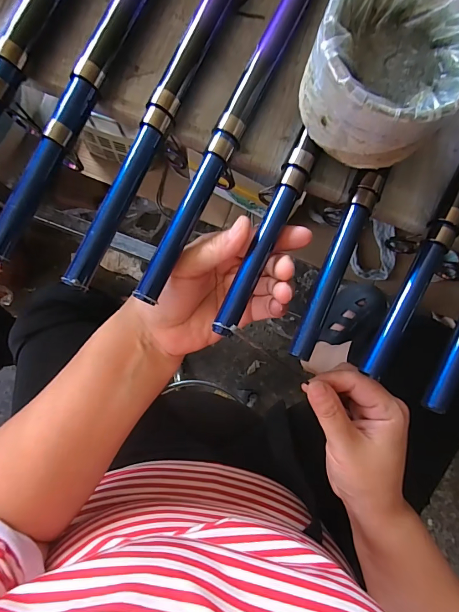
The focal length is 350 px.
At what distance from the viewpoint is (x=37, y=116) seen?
0.881 meters

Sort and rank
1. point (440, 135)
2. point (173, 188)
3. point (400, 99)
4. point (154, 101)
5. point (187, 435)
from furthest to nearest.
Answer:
point (173, 188)
point (187, 435)
point (440, 135)
point (154, 101)
point (400, 99)

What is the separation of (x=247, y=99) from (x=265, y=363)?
83.1 centimetres

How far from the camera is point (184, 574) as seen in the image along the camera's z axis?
0.186 meters

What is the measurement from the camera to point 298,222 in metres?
0.910

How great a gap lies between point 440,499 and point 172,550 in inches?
42.85

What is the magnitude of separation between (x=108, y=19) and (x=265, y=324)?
0.837m

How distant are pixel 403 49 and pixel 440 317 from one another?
3.266ft

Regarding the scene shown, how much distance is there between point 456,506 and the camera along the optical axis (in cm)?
98.7

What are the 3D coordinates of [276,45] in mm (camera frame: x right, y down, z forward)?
(29, -162, 231)

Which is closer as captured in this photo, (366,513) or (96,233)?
(96,233)

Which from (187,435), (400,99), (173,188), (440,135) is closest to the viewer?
(400,99)

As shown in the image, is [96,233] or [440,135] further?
[440,135]

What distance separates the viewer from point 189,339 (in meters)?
0.251

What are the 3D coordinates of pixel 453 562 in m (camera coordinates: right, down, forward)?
(0.624, 0.716, 0.951)

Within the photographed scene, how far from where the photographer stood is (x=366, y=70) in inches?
7.50

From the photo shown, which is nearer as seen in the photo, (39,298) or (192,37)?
(192,37)

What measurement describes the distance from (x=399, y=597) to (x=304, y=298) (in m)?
0.817

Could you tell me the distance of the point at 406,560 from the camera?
244 millimetres

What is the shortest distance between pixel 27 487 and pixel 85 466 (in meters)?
0.038

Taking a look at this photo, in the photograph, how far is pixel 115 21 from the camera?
22.5 cm

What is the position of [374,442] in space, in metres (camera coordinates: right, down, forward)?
(0.101, 0.096, 0.243)

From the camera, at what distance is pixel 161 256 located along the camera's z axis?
21.0 cm
